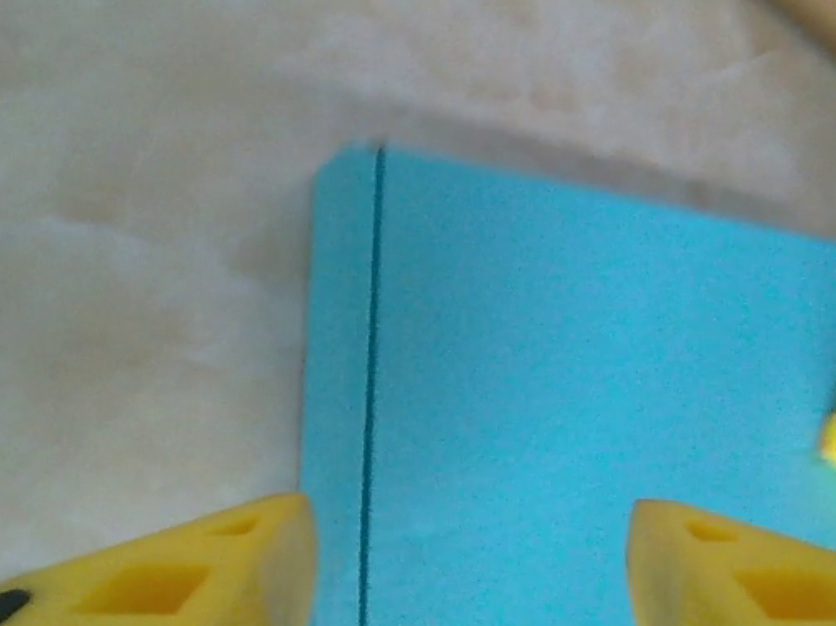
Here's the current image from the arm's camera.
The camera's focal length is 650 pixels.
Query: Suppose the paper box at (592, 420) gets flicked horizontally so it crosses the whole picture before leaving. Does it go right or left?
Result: left
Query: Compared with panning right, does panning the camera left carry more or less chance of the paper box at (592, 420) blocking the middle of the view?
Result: less
